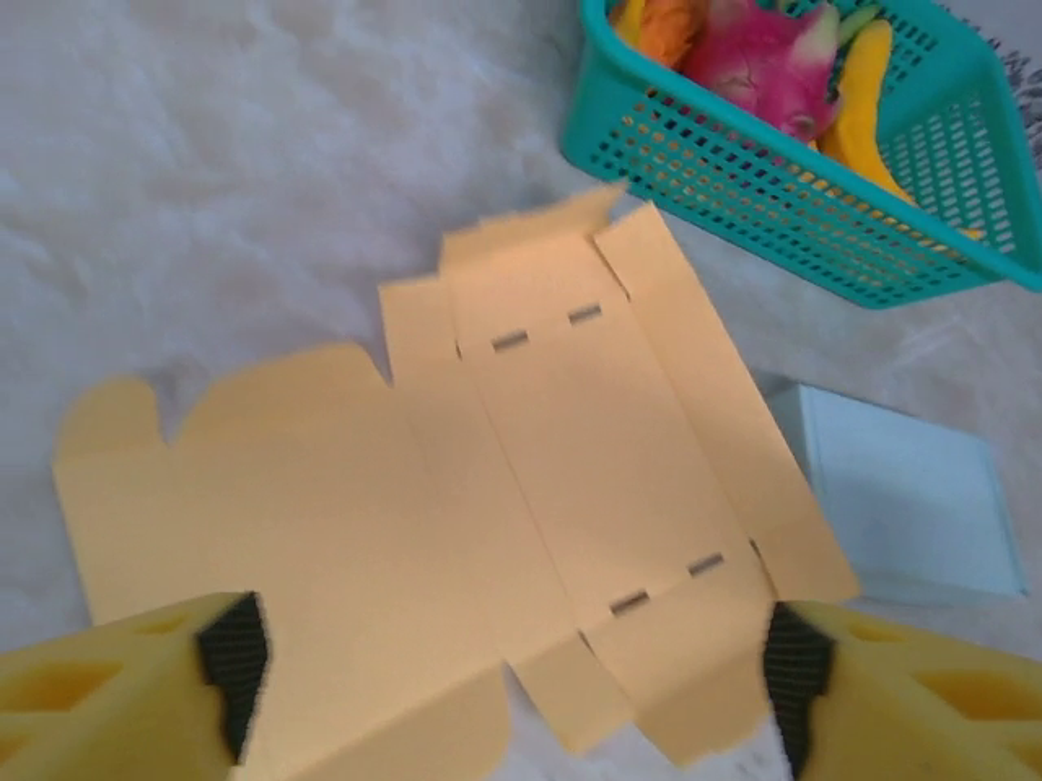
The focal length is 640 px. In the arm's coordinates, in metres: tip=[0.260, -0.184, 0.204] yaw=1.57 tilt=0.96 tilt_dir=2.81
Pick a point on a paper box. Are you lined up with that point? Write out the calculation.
Paper box: pixel (538, 472)
Spot straight below the gripper: (309, 666)
Error right in the picture ≈ 0.098 m
Error up in the picture ≈ 0.092 m
Picture right, in the arm's axes = (cos(yaw), sin(yaw)) = (cos(1.57), sin(1.57)) = (0.001, 1.000)
Picture up, in the arm's axes = (-sin(yaw), cos(yaw)) = (-1.000, 0.001)
Move = error right × picture right + error up × picture up = 0.098 × (0.001, 1.000) + 0.092 × (-1.000, 0.001) = (-0.092, 0.098) m
New position = tip + move = (0.260, -0.184) + (-0.092, 0.098) = (0.168, -0.086) m
Length of the move = √((-0.092)² + 0.098²) = 0.134 m
Lined up (within 0.02 m)? 0.134 ≥ 0.02, so no
